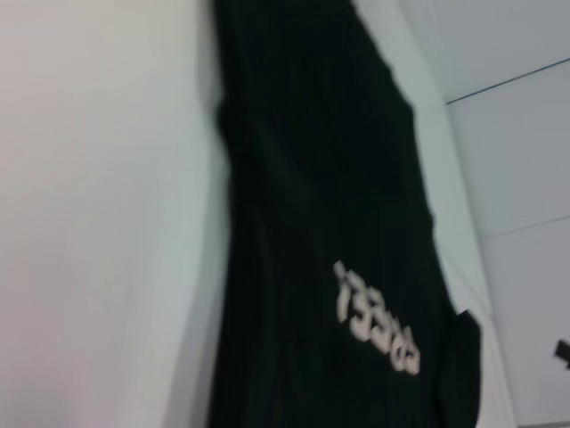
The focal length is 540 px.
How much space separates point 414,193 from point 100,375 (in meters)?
0.591

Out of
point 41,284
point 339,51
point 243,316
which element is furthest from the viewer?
point 339,51

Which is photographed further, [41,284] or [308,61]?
[308,61]

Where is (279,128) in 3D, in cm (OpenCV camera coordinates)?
(0.0, -6.5, 39.5)

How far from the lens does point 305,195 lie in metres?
0.394

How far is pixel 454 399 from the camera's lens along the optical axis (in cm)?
58.8

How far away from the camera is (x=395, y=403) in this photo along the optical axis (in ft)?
1.469

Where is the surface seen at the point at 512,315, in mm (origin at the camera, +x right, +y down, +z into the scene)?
(438, 183, 1028)

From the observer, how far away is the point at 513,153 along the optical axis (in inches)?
46.42

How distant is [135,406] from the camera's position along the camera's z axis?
20.6 cm

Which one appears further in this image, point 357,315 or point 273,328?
point 357,315

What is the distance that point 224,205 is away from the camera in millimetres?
305

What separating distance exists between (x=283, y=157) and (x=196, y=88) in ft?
0.288

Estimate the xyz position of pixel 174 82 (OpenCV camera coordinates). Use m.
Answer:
(-0.057, -0.074, 0.297)

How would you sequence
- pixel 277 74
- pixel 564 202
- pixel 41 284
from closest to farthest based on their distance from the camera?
pixel 41 284
pixel 277 74
pixel 564 202

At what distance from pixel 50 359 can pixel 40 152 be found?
0.075 metres

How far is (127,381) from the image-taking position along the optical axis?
20.6 cm

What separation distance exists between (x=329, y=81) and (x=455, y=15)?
0.724m

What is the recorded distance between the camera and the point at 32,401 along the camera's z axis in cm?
17.1

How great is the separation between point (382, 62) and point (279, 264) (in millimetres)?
544

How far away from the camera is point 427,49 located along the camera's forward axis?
3.924 ft

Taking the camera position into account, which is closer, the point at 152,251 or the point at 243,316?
the point at 152,251

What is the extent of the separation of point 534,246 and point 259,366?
0.943 meters
